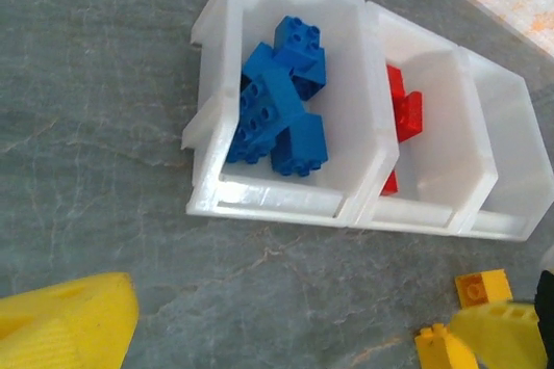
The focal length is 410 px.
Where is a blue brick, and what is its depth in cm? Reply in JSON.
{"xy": [299, 152], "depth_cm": 29.9}
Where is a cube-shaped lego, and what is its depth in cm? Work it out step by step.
Pixel: (484, 287)
Endpoints: (457, 292), (509, 283)
Size in the image = sqrt((509 - 457)**2 + (292 - 283)**2) = 53 px
True size ~ 4.9 cm
Distance = focal length * true size / size in the image = 410 * 4.9 / 53 = 37.9 cm
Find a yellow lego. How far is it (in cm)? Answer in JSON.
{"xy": [450, 367], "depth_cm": 30.9}
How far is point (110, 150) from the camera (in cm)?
25.5
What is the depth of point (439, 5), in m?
0.601
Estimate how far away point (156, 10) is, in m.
0.313
